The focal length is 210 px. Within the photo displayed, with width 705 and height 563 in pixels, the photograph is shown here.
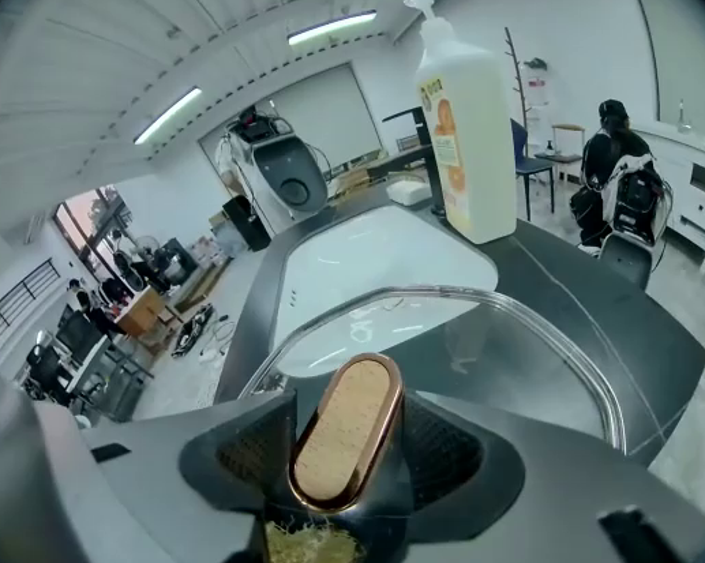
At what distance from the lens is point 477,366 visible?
14.1 cm

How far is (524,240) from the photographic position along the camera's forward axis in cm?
21.7

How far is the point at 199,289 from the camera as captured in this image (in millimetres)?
3103

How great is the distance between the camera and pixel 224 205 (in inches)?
131.29

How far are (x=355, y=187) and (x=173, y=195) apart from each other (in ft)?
13.414

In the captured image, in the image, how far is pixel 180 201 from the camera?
3705mm

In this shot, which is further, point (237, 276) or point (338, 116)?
point (338, 116)

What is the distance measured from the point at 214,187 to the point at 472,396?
5308 mm

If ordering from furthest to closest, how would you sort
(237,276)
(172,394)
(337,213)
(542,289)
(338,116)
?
(338,116), (237,276), (172,394), (337,213), (542,289)

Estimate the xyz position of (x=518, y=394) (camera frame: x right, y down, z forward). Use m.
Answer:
(0.119, 0.079, 0.111)

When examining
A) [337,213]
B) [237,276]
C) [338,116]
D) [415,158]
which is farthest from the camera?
[338,116]

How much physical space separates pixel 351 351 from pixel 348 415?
0.396ft

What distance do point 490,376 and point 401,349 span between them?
0.257 feet

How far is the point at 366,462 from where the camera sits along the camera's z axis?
2.55 inches

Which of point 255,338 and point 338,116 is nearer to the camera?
point 255,338

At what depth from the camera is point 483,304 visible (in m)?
0.179

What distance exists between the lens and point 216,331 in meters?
2.060

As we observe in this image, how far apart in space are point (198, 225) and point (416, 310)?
5425 millimetres

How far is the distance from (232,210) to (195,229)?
1.580 m

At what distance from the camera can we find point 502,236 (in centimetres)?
23.6

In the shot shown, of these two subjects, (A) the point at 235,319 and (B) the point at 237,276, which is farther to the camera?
(B) the point at 237,276

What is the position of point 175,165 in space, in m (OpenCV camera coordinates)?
(-3.879, -2.616, 3.373)

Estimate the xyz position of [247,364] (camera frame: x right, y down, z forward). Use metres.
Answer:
(-0.140, 0.110, 0.244)
